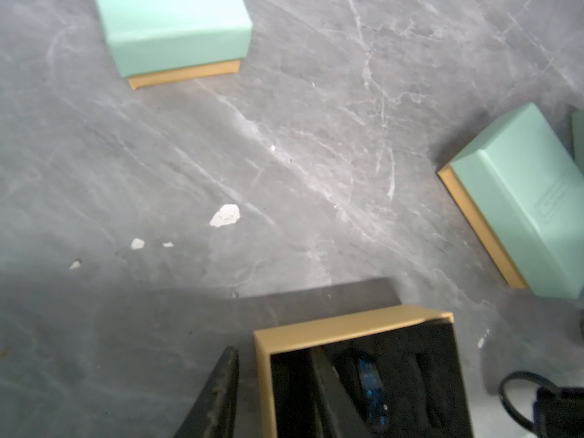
what is distance of the point at (347, 299) to the camera
Give it in centimeters. Number only. 11.5
I want to know how far the point at (1, 37) is from the camera. Give it in centimeters. Number only. 8.8
Could you estimate how far the point at (561, 183) is from the camera? Give it in centimeters. Number only. 13.0
Checking: how far is the point at (145, 58) from my camera right now? Give it in centimeters. Number only. 8.7
what is distance between the point at (237, 342) and the point at (145, 58)
Give it in centimeters. Number only. 10.7
Please determine how far apart the point at (304, 244) and the point at (1, 37) are. Give it in centimeters. Number only. 14.2
From where this photo was taken, how far away is the point at (237, 342)? Give it in centimeters. Number only. 9.7
Tell me the distance from the camera to the point at (227, 200). Give it in centimeters. Number only. 10.5
